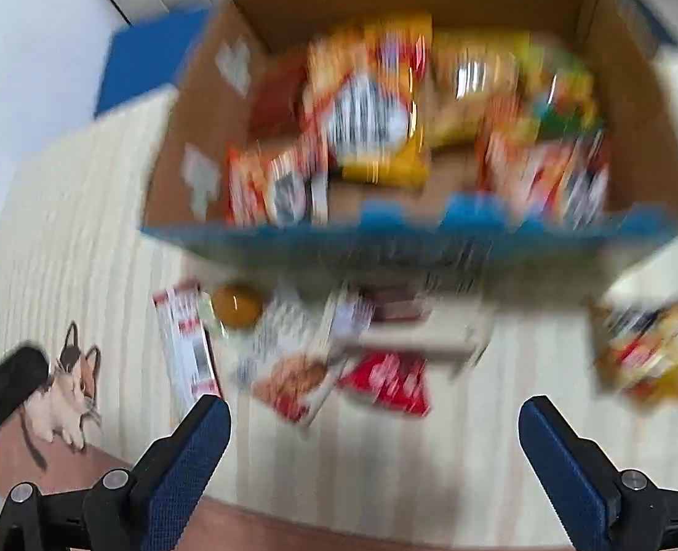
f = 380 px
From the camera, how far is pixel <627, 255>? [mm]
Roughly 176 mm

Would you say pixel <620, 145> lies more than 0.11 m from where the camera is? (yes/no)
Yes

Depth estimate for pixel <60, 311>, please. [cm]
Roughly 42.6 cm

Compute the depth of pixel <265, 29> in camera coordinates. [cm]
Roughly 32.2 cm

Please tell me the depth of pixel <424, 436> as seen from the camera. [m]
Roughly 0.248 m

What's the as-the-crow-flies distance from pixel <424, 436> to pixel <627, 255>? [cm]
Roughly 18.4 cm

